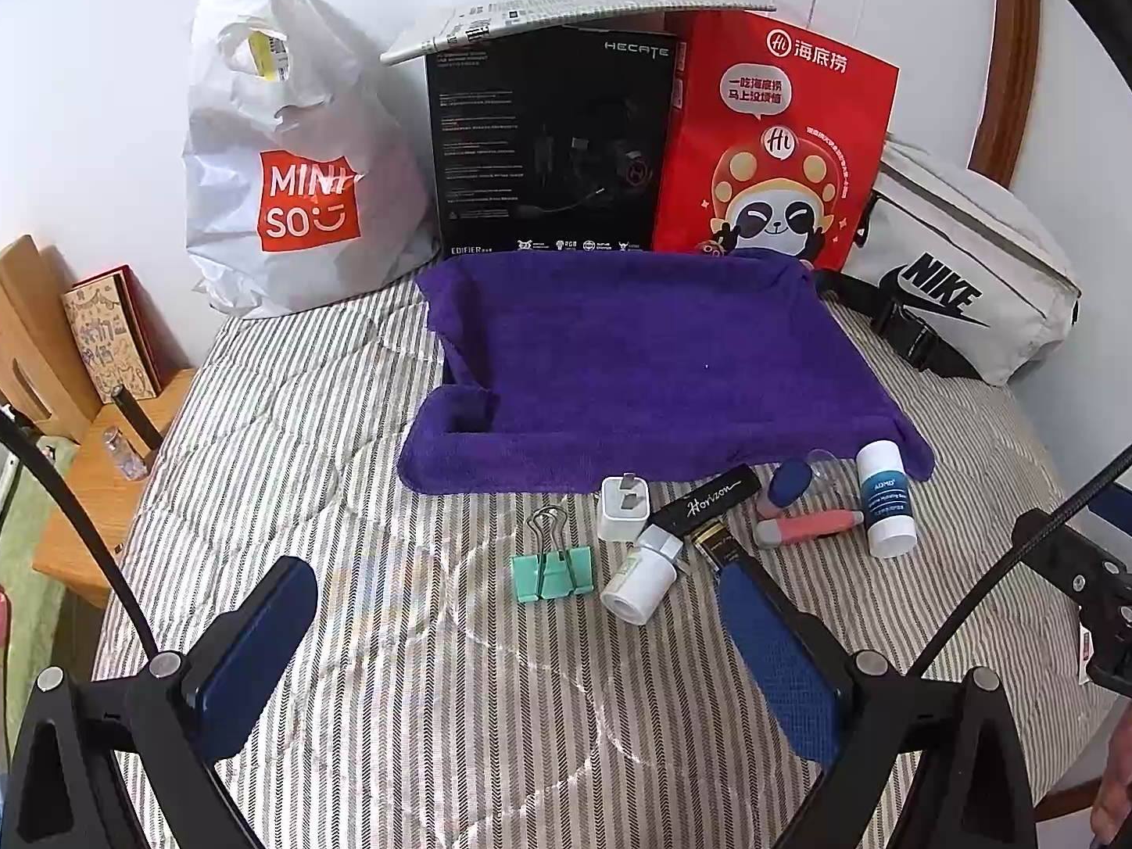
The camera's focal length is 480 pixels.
Q: If the image's left-right axis were kept as is, which side of the striped bedcover at (387, 662) would the white charger plug at (621, 510) be on: right or left?
A: Right.
Q: From the camera's view, which of left or right makes the statement 'the striped bedcover at (387, 662) lies to the ___ of the white cylinder at (645, 571)' true?
A: Left.
